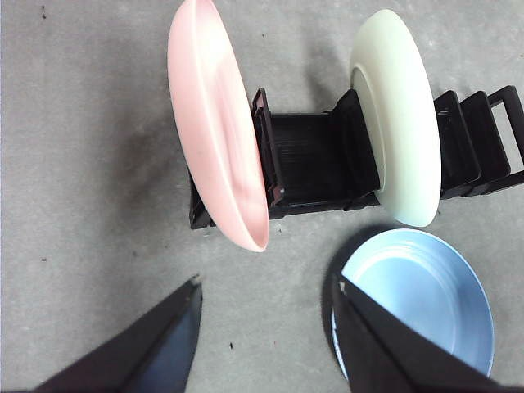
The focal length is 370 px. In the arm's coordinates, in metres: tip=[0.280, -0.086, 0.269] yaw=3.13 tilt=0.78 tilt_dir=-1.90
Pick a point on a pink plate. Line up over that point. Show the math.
Pink plate: pixel (206, 86)
Spot straight below the gripper: (191, 323)
Gap right in the picture ≈ -0.019 m (measured in the arm's xy plane; from this camera angle, the point appears right of the landing spot)
Gap up in the picture ≈ 0.119 m
Picture right, in the arm's axes = (cos(yaw), sin(yaw)) = (cos(3.13), sin(3.13)) = (-1.000, 0.012)
Picture up, in the arm's axes = (-sin(yaw), cos(yaw)) = (-0.012, -1.000)
Move = gap right × picture right + gap up × picture up = -0.019 × (-1.000, 0.012) + 0.119 × (-0.012, -1.000) = (0.018, -0.119) m
New position = tip + move = (0.280, -0.086) + (0.018, -0.119) = (0.298, -0.205) m
Length of the move = √(0.018² + (-0.119)²) = 0.120 m
Lined up to begin with (within 0.02 m)? 0.120 ≥ 0.02, so no
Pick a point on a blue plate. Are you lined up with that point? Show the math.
Blue plate: pixel (406, 269)
Spot straight below the gripper: (191, 323)
Gap right in the picture ≈ 0.239 m
Gap up in the picture ≈ 0.062 m
Picture right, in the arm's axes = (cos(yaw), sin(yaw)) = (cos(3.13), sin(3.13)) = (-1.000, 0.012)
Picture up, in the arm's axes = (-sin(yaw), cos(yaw)) = (-0.012, -1.000)
Move = gap right × picture right + gap up × picture up = 0.239 × (-1.000, 0.012) + 0.062 × (-0.012, -1.000) = (-0.240, -0.059) m
New position = tip + move = (0.280, -0.086) + (-0.240, -0.059) = (0.040, -0.145) m
Length of the move = √((-0.240)² + (-0.059)²) = 0.247 m
Lined up (within 0.02 m)? 0.247 ≥ 0.02, so no
